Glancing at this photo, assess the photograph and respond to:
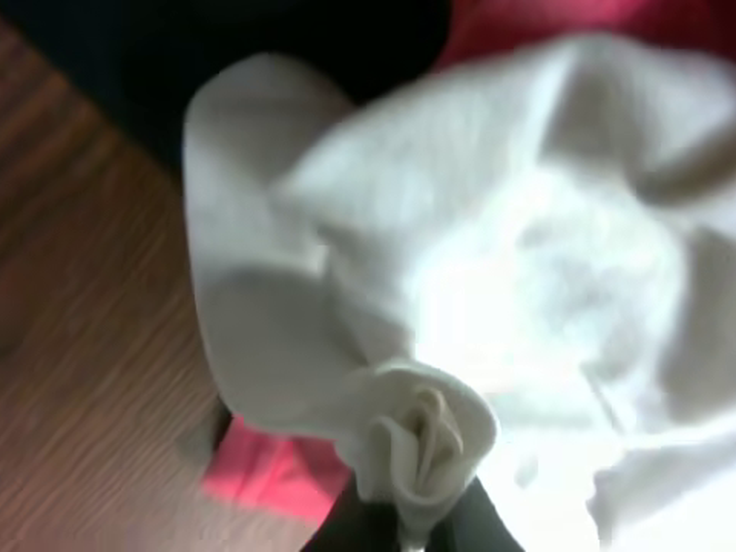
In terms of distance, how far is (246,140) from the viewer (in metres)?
0.094

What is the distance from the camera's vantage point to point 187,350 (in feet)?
0.390

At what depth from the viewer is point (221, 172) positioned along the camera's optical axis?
97mm

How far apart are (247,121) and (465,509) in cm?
7.5

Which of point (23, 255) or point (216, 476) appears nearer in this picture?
point (23, 255)

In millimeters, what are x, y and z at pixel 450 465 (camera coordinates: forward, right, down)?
(76, 13, 29)

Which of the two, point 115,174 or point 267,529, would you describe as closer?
point 115,174

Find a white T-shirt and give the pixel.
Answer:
(538, 276)

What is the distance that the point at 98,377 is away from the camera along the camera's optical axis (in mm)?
122

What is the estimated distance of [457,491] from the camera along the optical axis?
2.64 inches

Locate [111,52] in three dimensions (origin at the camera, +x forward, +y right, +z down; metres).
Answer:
(0.092, -0.045, -0.040)

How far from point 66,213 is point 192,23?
0.046 meters

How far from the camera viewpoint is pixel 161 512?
0.142 m

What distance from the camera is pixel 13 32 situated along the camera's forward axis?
9.1 centimetres

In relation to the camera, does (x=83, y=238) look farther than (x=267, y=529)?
No

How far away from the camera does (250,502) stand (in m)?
0.140

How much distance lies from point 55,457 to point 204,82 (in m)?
0.104

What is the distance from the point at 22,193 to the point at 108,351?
0.038 meters
